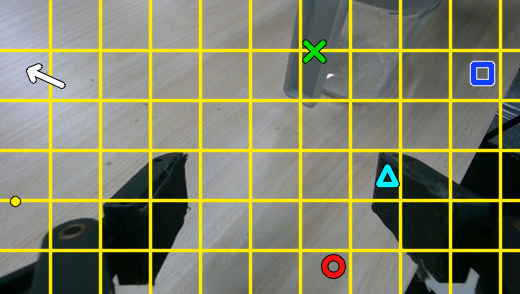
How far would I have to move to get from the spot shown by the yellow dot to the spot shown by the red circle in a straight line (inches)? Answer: 6.7 inches
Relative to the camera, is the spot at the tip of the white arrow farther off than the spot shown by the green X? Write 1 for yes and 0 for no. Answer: 1
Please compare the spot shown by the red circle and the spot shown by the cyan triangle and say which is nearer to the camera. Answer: The spot shown by the cyan triangle
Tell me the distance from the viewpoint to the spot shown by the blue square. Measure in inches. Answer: 8.4 inches
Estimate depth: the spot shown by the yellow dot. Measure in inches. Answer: 5.6 inches
